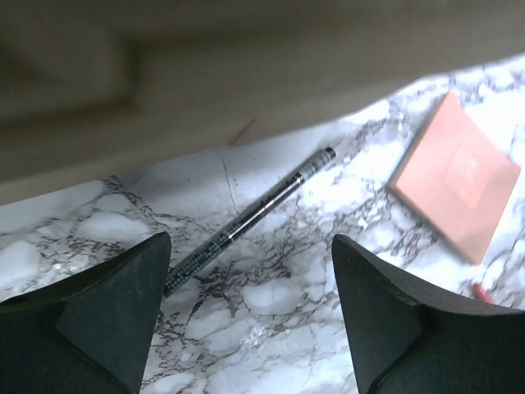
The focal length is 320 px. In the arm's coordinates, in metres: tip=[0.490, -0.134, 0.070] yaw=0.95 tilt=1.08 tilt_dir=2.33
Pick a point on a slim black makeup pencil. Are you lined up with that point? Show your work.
Slim black makeup pencil: pixel (217, 244)
Going straight down, the gripper lands at: (229, 245)
Gap right in the image: about -0.007 m
Gap up in the image: about 0.001 m
Image right, in the arm's axes = (cos(yaw), sin(yaw)) = (cos(0.95), sin(0.95)) = (0.582, 0.813)
Image up, in the arm's axes = (-sin(yaw), cos(yaw)) = (-0.813, 0.582)
Move = gap right * image right + gap up * image up = -0.007 * (0.582, 0.813) + 0.001 * (-0.813, 0.582) = (-0.005, -0.005) m
Goal = tip + move = (0.490, -0.134) + (-0.005, -0.005) = (0.485, -0.139) m
Distance to move = sqrt((-0.005)^2 + (-0.005)^2) = 0.007 m
Lined up (within 0.02 m)? 0.007 < 0.02, so yes
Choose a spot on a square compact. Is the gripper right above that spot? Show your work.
Square compact: pixel (453, 176)
Going straight down, the gripper lands at: (229, 245)
Gap right in the image: about 0.178 m
Gap up in the image: about 0.056 m
Image right, in the arm's axes = (cos(yaw), sin(yaw)) = (cos(0.95), sin(0.95)) = (0.582, 0.813)
Image up, in the arm's axes = (-sin(yaw), cos(yaw)) = (-0.813, 0.582)
Move = gap right * image right + gap up * image up = 0.178 * (0.582, 0.813) + 0.056 * (-0.813, 0.582) = (0.058, 0.177) m
Goal = tip + move = (0.490, -0.134) + (0.058, 0.177) = (0.548, 0.043) m
Distance to move = sqrt(0.058^2 + 0.177^2) = 0.186 m
Lined up (within 0.02 m)? 0.186 >= 0.02, so no
